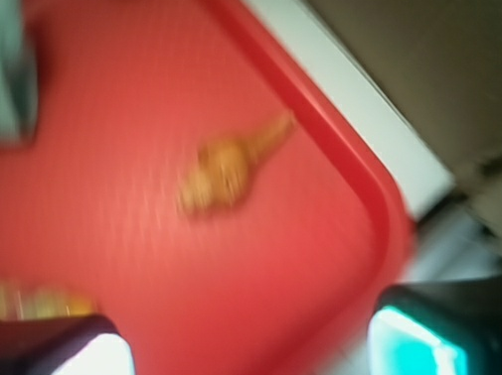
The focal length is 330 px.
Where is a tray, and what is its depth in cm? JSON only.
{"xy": [232, 304], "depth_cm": 19.4}
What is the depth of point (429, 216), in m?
0.21
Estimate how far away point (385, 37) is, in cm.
19.3
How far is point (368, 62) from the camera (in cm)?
21.5
